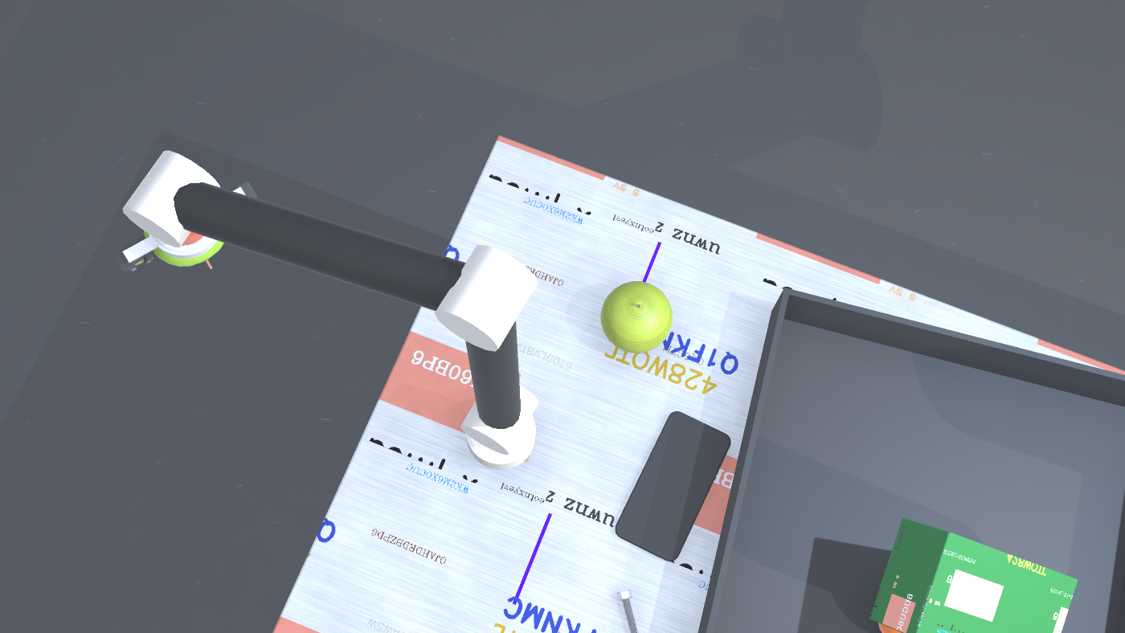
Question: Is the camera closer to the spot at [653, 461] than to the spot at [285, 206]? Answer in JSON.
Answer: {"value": true}

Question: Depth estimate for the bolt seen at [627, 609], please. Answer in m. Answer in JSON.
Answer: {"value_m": 1.35}

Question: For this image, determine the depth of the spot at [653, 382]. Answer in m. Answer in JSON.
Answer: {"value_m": 1.43}

